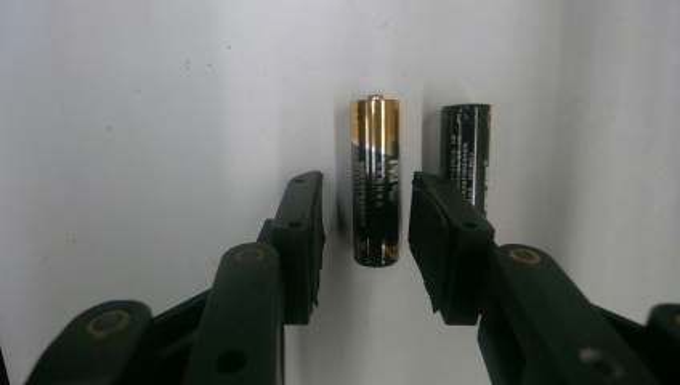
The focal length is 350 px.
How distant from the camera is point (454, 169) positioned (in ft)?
0.34

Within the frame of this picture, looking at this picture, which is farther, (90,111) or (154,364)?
(90,111)

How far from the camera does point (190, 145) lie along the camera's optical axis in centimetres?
10.7

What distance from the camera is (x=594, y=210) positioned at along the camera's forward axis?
123 millimetres

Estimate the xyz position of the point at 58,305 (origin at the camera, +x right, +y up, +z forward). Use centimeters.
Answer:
(-9.1, -3.7, 11.2)

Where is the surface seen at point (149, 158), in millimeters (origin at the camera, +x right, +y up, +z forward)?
(-58, 11, 107)

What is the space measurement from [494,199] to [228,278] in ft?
0.31

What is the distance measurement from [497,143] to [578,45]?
40 millimetres

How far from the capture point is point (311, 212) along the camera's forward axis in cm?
7.7

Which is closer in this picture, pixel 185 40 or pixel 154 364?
pixel 154 364

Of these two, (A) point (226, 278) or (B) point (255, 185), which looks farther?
(B) point (255, 185)

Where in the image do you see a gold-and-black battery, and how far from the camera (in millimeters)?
(374, 182), 89 millimeters

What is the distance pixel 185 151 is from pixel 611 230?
14.9 centimetres

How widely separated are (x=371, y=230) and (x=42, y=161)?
101 mm

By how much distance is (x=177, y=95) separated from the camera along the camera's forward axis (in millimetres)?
104

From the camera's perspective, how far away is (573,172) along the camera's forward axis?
0.12 meters

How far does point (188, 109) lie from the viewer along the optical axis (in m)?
0.10

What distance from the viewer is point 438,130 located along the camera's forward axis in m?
0.11
